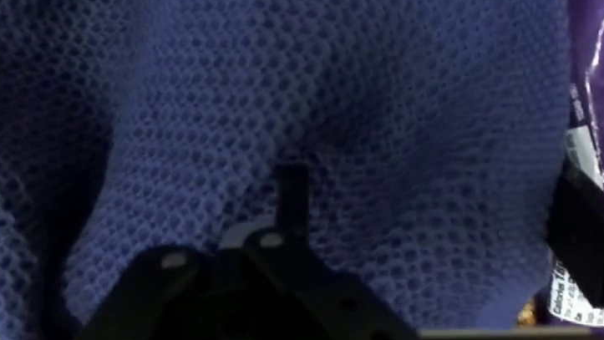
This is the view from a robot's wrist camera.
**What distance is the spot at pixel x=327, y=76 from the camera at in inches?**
6.2

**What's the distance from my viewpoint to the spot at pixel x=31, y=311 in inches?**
7.5

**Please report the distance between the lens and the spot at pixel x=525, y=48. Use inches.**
6.0

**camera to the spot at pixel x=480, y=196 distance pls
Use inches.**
5.9

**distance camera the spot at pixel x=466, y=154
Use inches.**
5.9

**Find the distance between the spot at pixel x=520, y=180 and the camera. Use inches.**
5.9

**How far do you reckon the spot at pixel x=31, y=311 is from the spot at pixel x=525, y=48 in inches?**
6.4

